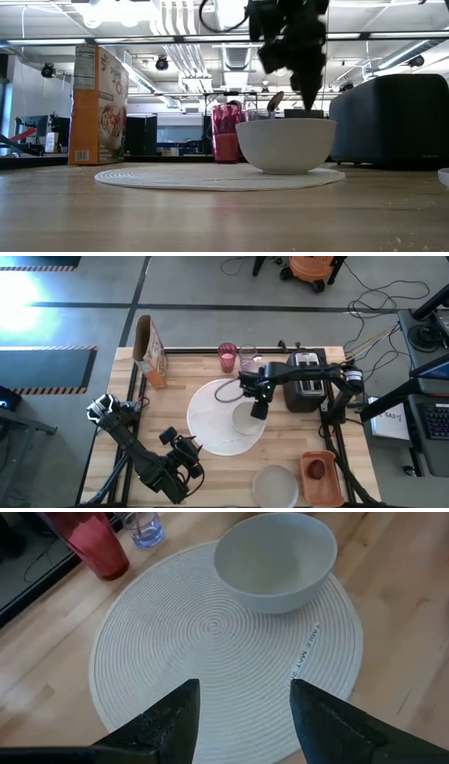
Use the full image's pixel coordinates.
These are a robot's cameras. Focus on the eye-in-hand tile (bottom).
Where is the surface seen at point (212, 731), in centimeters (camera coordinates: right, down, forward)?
(-1.3, 10.3, 30.2)

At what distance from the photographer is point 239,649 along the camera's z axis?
351 millimetres

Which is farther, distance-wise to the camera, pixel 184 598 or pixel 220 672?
pixel 184 598

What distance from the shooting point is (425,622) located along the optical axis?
12.62 inches

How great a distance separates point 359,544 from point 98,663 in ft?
1.373

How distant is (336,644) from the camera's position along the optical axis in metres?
0.327

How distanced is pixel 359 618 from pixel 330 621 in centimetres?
3.4

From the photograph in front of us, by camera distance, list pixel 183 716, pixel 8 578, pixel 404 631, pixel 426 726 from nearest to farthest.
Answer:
1. pixel 183 716
2. pixel 426 726
3. pixel 404 631
4. pixel 8 578

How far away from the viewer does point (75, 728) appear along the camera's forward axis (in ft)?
1.118

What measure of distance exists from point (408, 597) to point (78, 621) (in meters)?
0.479

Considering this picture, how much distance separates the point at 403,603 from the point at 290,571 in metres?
0.147

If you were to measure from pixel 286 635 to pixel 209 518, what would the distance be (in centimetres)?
30.4

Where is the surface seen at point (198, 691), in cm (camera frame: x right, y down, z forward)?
(-0.9, 1.9, 9.8)

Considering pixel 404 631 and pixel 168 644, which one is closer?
pixel 404 631

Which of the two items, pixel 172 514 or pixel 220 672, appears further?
pixel 172 514

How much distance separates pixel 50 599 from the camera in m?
0.496

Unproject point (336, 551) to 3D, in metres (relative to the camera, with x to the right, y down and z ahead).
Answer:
(0.121, -0.094, 0.302)

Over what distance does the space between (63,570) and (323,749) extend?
1.926 feet

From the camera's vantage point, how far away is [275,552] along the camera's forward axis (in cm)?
38.9

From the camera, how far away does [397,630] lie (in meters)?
0.323

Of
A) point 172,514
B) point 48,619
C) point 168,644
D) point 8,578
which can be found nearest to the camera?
point 168,644

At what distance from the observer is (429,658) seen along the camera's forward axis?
0.297 m

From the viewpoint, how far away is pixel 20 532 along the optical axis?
253.0 cm
